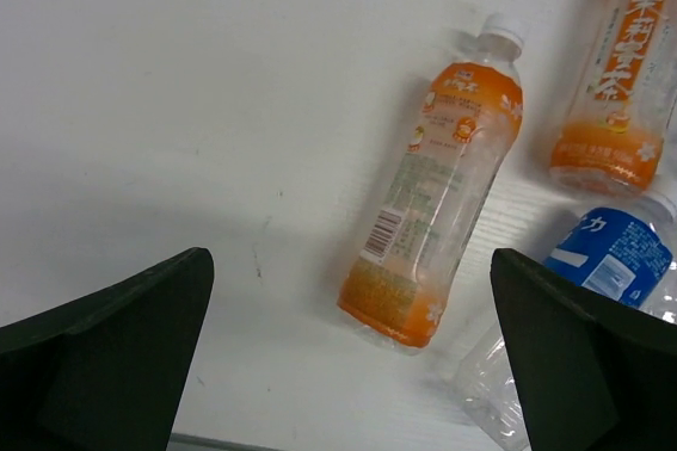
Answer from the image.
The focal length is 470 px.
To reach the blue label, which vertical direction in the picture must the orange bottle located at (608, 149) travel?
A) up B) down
B
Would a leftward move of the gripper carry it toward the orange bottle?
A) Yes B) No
B
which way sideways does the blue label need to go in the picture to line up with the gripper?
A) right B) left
B
